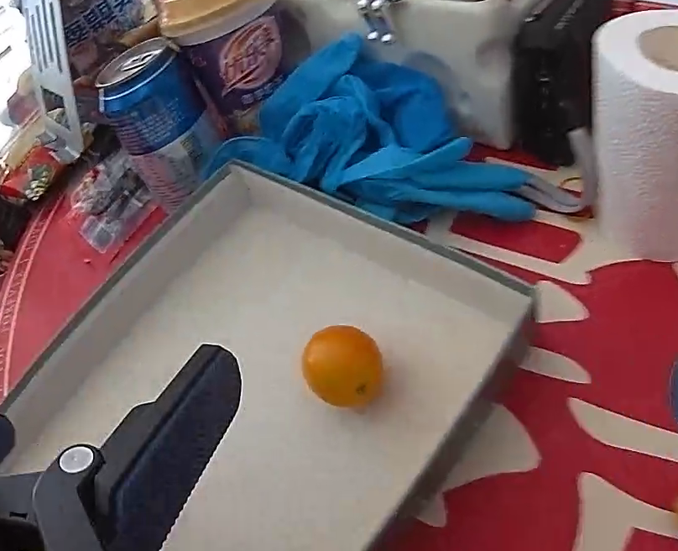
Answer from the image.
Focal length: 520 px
Compute the depth of point <403, 338> in camera coordinates. (Unit: centimeters) Number only. -> 23.8
What's the camera depth reading for point <459, 401>, in centimeters? Number only. -> 20.9
Which of point <232, 516> or point <120, 301> is the shorter distance from the camera? -> point <232, 516>
